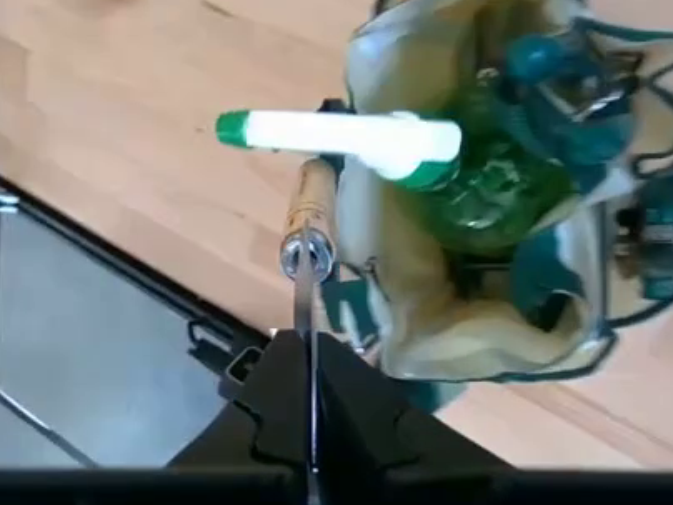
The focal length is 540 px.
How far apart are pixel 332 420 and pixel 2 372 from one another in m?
2.552

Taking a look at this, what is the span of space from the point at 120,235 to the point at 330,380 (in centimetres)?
45.6

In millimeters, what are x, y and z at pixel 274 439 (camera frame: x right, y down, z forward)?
(-8, 22, 63)

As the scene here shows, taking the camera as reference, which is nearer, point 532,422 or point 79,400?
point 532,422

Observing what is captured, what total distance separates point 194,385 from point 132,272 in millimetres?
1316

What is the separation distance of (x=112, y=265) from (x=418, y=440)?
491 mm

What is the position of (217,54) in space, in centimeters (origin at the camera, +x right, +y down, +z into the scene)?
(-8.8, -14.6, 39.3)

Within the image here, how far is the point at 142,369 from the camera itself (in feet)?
5.853

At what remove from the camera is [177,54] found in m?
0.404

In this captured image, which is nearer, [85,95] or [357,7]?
[357,7]

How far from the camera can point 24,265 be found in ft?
6.008

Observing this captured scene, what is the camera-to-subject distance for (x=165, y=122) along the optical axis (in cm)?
42.9

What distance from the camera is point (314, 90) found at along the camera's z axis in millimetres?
377

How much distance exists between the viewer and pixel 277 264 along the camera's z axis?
0.438 metres

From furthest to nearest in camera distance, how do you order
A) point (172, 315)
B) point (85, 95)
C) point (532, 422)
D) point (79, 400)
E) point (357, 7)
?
1. point (79, 400)
2. point (172, 315)
3. point (85, 95)
4. point (532, 422)
5. point (357, 7)

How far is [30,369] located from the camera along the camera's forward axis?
2041 millimetres

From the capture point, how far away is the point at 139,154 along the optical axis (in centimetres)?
44.8

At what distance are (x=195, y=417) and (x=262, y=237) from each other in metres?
1.501

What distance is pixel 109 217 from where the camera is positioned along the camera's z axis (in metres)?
0.486

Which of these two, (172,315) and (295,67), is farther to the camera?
(172,315)

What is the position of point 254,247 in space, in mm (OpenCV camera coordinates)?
(-69, -4, 440)

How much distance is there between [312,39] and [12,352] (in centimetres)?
221.5

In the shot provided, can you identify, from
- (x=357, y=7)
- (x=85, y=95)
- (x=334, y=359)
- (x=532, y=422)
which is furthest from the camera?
(x=85, y=95)
